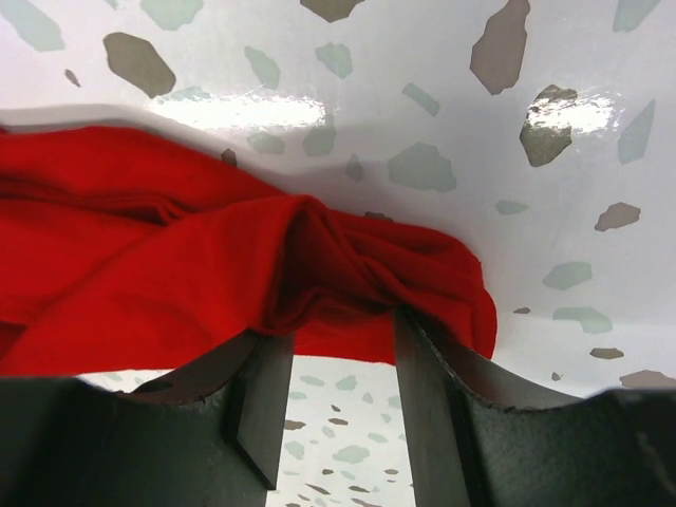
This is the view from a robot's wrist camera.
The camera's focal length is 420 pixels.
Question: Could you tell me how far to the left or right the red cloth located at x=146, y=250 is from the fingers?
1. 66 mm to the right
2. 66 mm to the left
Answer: 2

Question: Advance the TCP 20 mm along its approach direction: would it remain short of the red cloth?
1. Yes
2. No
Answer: 2

